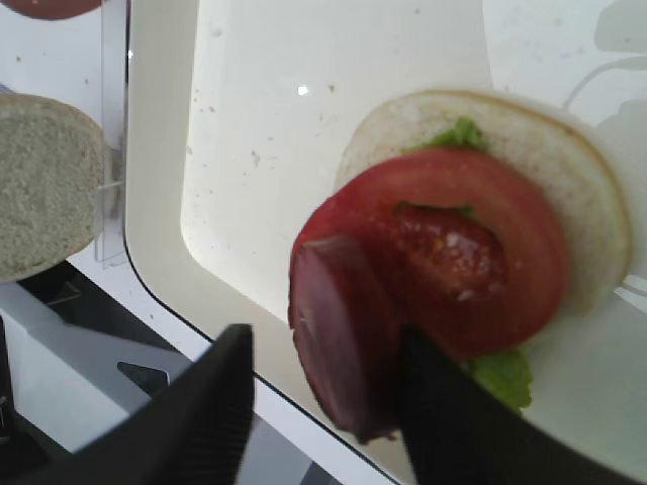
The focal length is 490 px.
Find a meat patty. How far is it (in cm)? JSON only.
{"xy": [344, 333], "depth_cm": 11.0}
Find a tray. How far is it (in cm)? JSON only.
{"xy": [162, 153], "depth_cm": 21.1}
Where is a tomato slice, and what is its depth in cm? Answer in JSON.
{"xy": [476, 262], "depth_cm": 12.6}
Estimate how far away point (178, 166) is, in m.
0.22
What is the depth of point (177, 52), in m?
0.19
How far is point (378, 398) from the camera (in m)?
0.11
